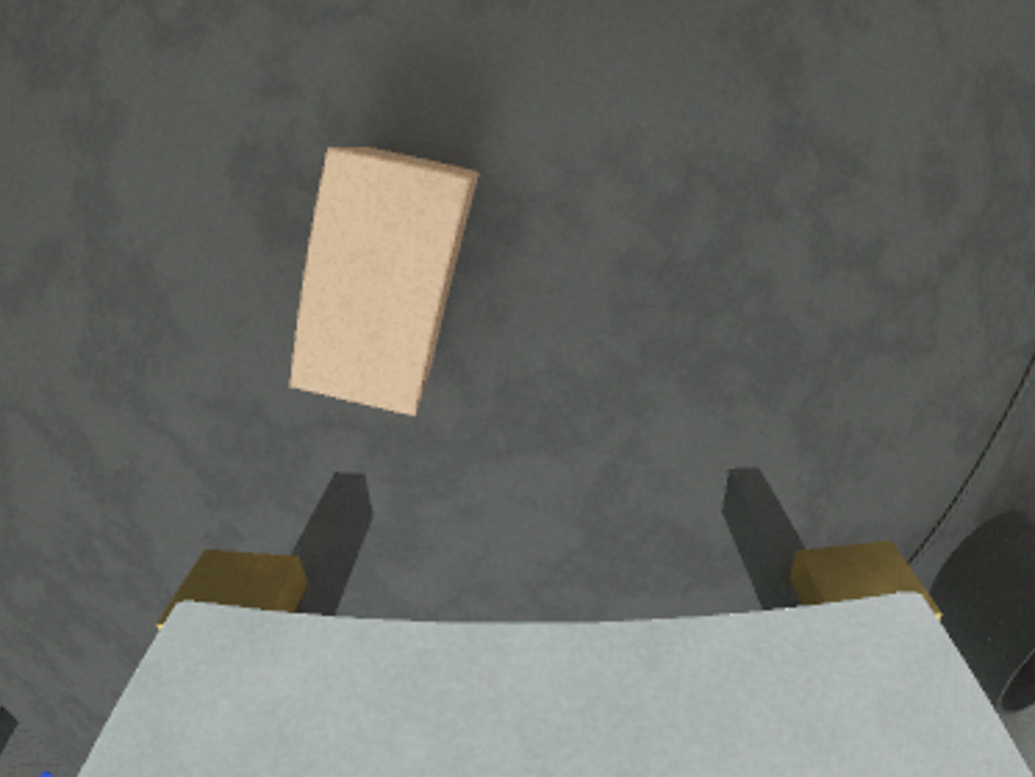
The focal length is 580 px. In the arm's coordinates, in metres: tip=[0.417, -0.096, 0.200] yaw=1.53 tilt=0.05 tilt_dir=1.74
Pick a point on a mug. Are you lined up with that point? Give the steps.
Mug: pixel (1019, 609)
Where the gripper would land: (529, 323)
Gap right in the picture ≈ 0.243 m
Gap up in the picture ≈ -0.127 m
Picture right, in the arm's axes = (cos(yaw), sin(yaw)) = (cos(1.53), sin(1.53)) = (0.041, 0.999)
Picture up, in the arm's axes = (-sin(yaw), cos(yaw)) = (-0.999, 0.041)
Move = gap right · picture right + gap up · picture up = 0.243 · (0.041, 0.999) + (-0.127) · (-0.999, 0.041) = (0.137, 0.238) m
Goal = tip + move = (0.417, -0.096) + (0.137, 0.238) = (0.554, 0.142) m
Distance to move = √(0.137² + 0.238²) = 0.275 m
Lined up (within 0.02 m)? 0.275 ≥ 0.02, so no
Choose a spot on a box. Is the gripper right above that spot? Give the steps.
Box: pixel (378, 276)
Where the gripper would land: (529, 323)
Gap right in the picture ≈ -0.042 m
Gap up in the picture ≈ 0.028 m
Picture right, in the arm's axes = (cos(yaw), sin(yaw)) = (cos(1.53), sin(1.53)) = (0.041, 0.999)
Picture up, in the arm's axes = (-sin(yaw), cos(yaw)) = (-0.999, 0.041)
Move = gap right · picture right + gap up · picture up = -0.042 · (0.041, 0.999) + 0.028 · (-0.999, 0.041) = (-0.030, -0.041) m
Goal = tip + move = (0.417, -0.096) + (-0.030, -0.041) = (0.387, -0.137) m
Distance to move = √((-0.030)² + (-0.041)²) = 0.051 m
Lined up (within 0.02 m)? 0.051 ≥ 0.02, so no
